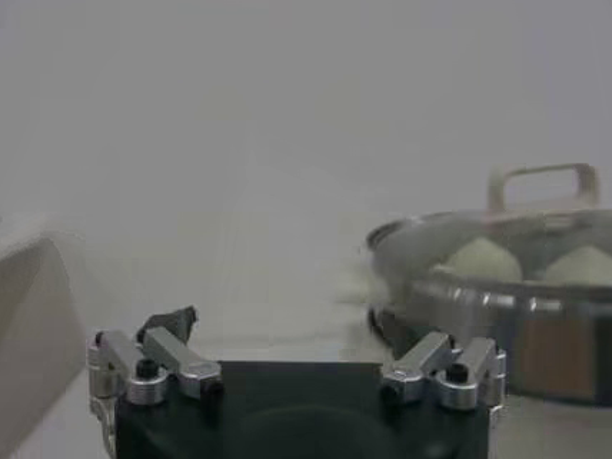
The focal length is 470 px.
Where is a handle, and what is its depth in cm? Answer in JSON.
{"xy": [588, 180], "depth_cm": 69.3}
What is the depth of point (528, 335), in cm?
29.4
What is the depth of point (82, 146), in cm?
73.2
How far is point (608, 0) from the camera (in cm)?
66.5
